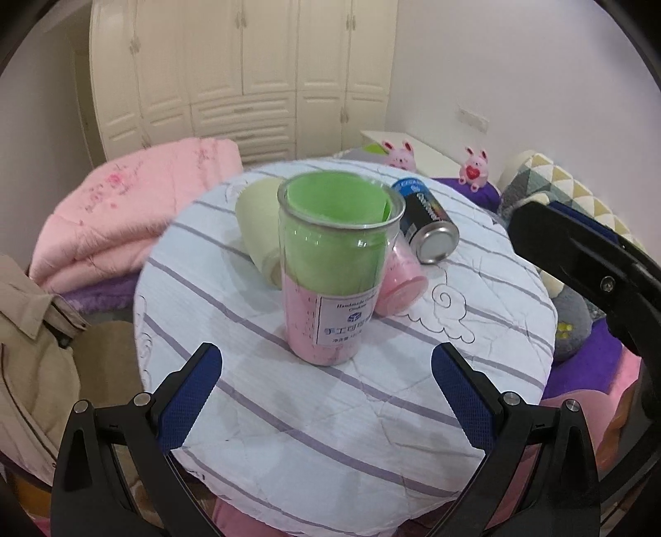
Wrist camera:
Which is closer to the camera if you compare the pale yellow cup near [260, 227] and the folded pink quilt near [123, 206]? Going with the pale yellow cup.
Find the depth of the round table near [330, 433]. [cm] Depth: 15.3 cm.
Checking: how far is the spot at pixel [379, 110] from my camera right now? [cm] About 178.6 cm.
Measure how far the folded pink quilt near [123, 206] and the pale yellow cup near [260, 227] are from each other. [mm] The distance is about 751 mm.
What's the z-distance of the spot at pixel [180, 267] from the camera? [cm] Looks like 25.9 cm.
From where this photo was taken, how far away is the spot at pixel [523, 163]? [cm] That's 71.6 cm.
